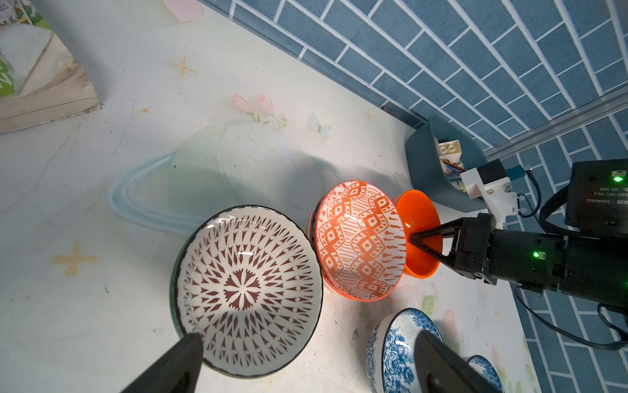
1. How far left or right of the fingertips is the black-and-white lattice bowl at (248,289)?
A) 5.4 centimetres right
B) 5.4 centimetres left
B
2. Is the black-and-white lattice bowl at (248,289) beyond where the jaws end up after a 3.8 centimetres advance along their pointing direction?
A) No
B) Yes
B
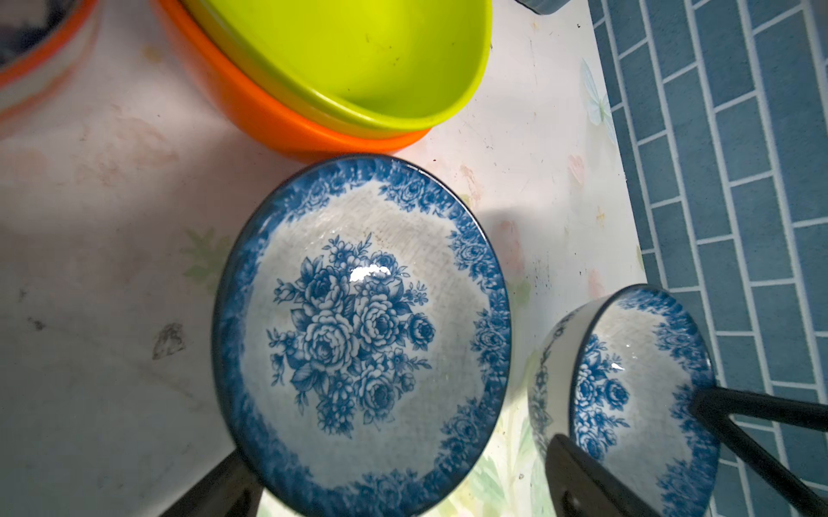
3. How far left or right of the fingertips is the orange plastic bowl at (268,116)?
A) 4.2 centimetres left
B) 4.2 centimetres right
A
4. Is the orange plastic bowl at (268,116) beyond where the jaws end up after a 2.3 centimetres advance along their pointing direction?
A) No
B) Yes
B
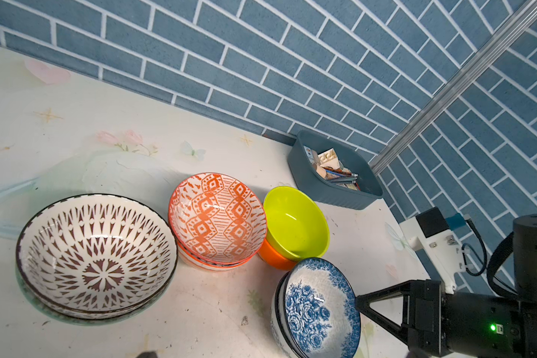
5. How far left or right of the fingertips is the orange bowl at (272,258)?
1.0 centimetres left
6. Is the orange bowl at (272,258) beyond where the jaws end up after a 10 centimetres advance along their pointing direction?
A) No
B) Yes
B
